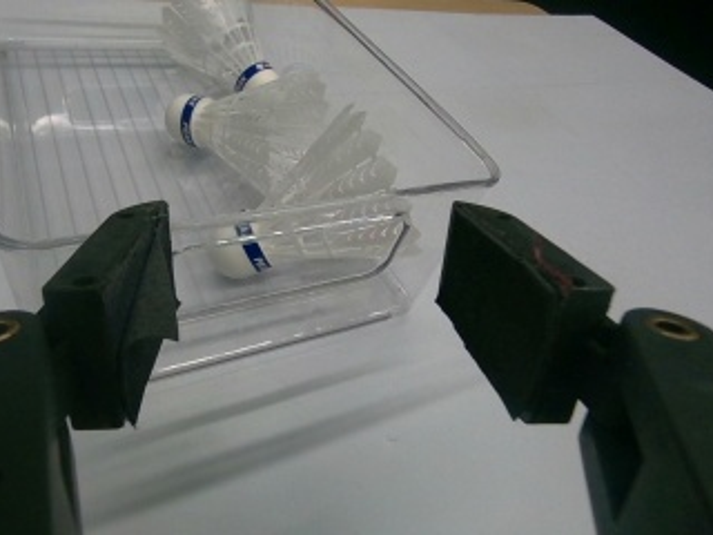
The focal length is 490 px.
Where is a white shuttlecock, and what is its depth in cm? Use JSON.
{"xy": [208, 36], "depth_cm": 27.8}
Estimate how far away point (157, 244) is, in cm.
9.6
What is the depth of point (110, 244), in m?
0.087
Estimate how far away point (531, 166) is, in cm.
33.7
